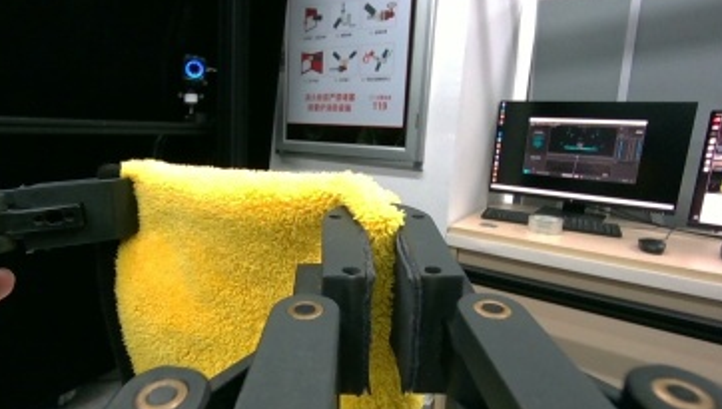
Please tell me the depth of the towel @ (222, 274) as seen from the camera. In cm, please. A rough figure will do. about 15 centimeters
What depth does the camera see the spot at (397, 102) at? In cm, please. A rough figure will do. about 146 centimeters
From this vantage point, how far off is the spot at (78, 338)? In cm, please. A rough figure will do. about 149 centimeters
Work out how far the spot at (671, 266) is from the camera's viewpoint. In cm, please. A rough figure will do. about 114 centimeters
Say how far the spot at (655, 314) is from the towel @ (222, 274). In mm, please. about 986 millimeters
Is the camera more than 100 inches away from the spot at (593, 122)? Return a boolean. false
